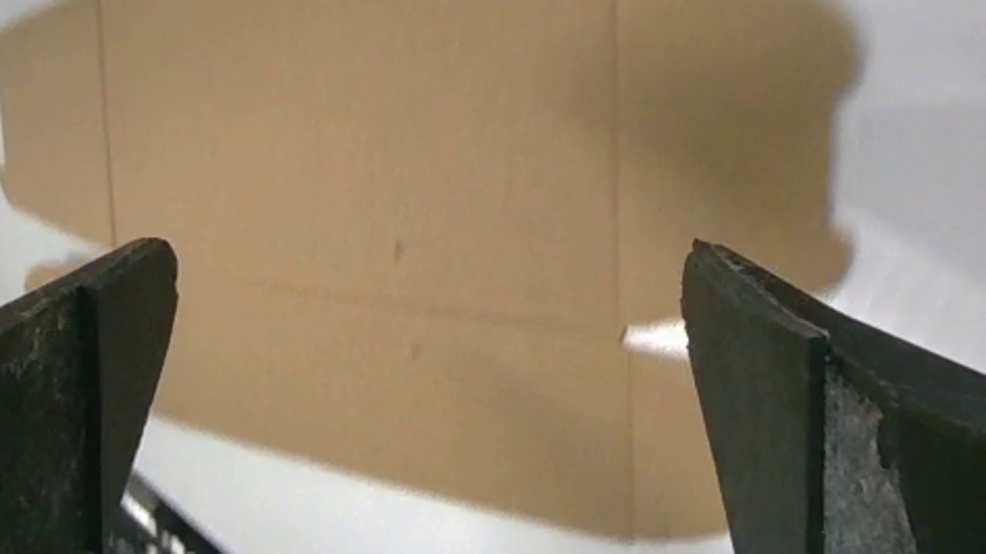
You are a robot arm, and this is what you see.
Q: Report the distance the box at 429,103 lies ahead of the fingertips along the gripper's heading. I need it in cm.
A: approx. 7.0 cm
